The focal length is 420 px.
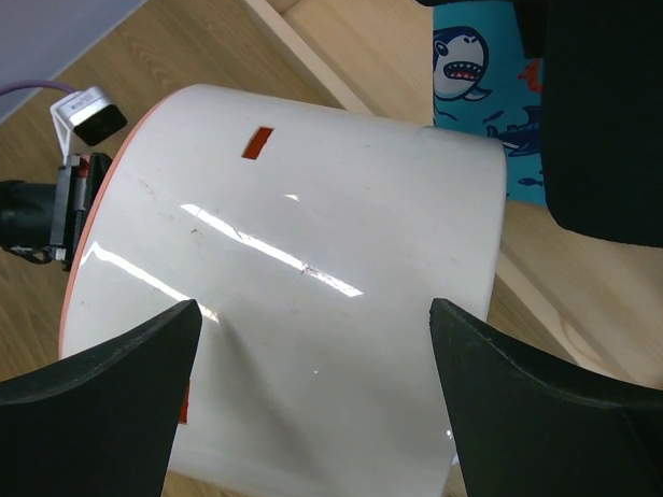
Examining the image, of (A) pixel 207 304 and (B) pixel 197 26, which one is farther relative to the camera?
(B) pixel 197 26

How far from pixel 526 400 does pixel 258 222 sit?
110mm

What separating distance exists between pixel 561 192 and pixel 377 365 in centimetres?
10.4

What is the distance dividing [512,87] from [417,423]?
0.203 meters

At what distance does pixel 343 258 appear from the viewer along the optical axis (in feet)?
0.505

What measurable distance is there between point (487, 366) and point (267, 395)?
0.277ft

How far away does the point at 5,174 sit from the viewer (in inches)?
20.17

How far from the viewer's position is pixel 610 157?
0.141m

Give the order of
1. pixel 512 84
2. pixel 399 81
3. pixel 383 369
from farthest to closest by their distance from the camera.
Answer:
1. pixel 399 81
2. pixel 512 84
3. pixel 383 369

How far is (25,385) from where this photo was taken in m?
0.076

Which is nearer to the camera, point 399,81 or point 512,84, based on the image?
point 512,84

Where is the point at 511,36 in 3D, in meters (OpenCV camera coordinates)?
(0.088, -0.104, 0.206)

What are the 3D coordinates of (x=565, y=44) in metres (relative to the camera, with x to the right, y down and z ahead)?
(0.070, -0.061, 0.126)

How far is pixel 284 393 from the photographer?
5.91 inches

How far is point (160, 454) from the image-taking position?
11.4 centimetres

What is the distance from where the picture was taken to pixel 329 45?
0.466 m

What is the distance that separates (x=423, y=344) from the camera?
145 millimetres

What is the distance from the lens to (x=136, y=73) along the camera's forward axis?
0.512 meters

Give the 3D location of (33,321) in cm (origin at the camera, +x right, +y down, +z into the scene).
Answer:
(-33.2, 8.1, 46.3)

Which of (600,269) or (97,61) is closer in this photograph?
(600,269)

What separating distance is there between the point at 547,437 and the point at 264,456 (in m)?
0.115

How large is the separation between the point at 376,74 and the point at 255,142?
321 millimetres

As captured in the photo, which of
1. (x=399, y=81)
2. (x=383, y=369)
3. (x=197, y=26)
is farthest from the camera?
(x=197, y=26)
